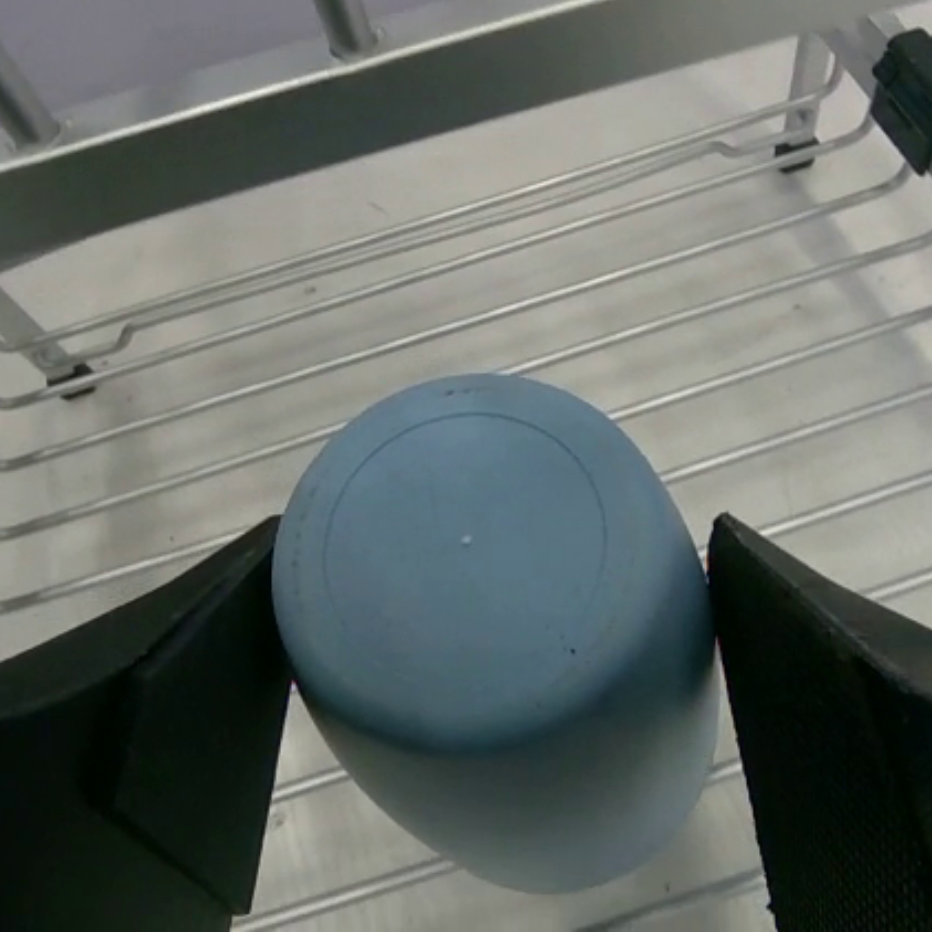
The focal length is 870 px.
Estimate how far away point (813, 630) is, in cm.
9.4
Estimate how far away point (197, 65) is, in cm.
39.0
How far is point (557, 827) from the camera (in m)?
0.115
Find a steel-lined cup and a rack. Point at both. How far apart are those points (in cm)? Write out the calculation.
Steel-lined cup: pixel (489, 590), depth ~ 10.3 cm
Rack: pixel (597, 274), depth ~ 32.4 cm
Difference in the image plane ~ 8.1 cm
Depth difference = 32.4 - 10.3 = 22.1 cm
Straight-line distance = sqrt(difference in the image plane**2 + depth difference**2) = sqrt(8.1**2 + 22.1**2) = 23.5 cm
